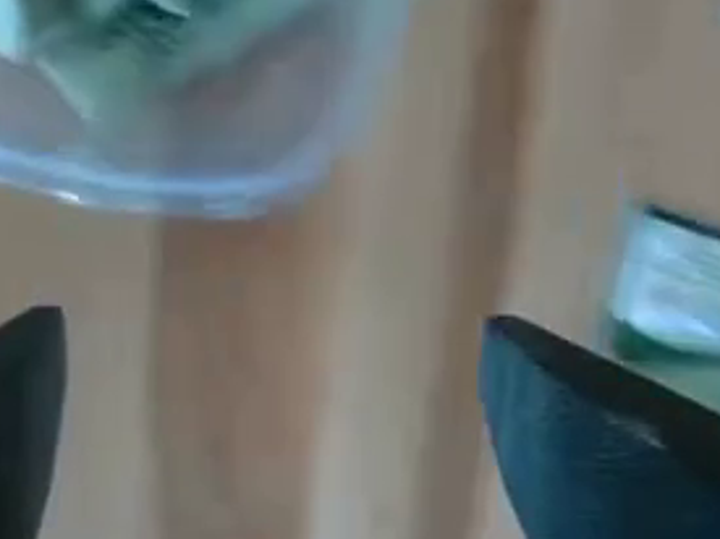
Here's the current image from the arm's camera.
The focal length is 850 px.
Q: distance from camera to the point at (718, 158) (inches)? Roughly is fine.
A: About 9 in
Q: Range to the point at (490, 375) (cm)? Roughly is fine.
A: About 11 cm
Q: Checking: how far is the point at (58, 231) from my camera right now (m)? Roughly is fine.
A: About 0.19 m
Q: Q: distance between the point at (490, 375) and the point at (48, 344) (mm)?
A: About 54 mm
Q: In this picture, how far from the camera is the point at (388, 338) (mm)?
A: About 216 mm
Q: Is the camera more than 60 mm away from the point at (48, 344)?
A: Yep
